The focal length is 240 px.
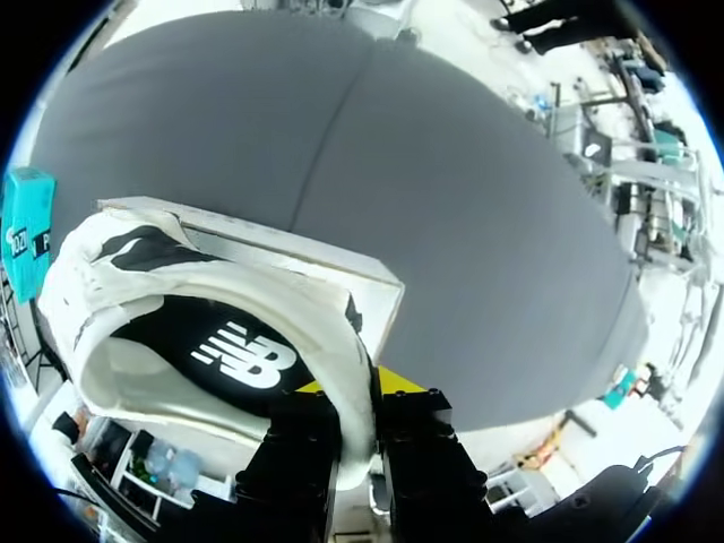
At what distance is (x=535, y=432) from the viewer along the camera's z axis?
225.6cm

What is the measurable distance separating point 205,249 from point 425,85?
0.35 meters

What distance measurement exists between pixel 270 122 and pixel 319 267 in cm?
20.8

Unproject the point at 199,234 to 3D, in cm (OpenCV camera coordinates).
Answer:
(-14.1, -3.7, 16.9)

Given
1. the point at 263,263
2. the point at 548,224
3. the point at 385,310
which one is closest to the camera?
the point at 263,263

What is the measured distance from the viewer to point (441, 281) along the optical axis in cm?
34.0

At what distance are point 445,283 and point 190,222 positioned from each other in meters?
0.33

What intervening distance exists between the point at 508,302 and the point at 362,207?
31.1 cm

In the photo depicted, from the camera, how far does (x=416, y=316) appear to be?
1.147 feet

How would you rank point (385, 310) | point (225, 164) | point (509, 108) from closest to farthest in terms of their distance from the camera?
point (385, 310), point (225, 164), point (509, 108)

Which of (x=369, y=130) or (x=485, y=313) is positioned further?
(x=485, y=313)

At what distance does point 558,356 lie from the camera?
0.48 m

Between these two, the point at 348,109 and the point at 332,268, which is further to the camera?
the point at 348,109

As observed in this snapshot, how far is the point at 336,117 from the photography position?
0.25 m

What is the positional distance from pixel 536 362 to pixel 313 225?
59.8cm

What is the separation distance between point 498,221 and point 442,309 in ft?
0.55

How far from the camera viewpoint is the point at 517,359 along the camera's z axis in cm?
43.4

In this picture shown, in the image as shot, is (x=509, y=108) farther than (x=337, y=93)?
Yes

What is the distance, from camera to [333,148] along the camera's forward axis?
26.5cm

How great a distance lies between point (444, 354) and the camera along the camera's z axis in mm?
383

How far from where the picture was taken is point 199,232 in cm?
16.8

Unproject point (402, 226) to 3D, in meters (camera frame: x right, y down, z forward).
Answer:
(0.051, -0.067, 0.307)

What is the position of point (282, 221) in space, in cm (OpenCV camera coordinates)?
(-10.1, -7.0, 28.0)
